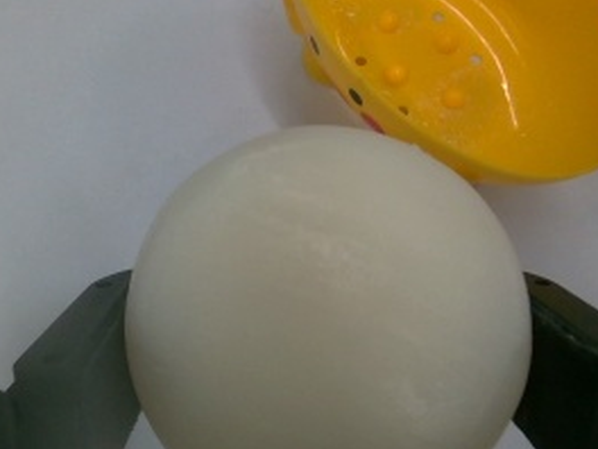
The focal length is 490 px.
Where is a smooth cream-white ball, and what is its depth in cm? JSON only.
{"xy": [329, 316], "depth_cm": 6.7}
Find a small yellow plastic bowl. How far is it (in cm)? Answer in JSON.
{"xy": [494, 80], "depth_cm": 17.0}
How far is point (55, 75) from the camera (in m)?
0.207
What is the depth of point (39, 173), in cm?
19.8
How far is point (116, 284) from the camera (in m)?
0.089
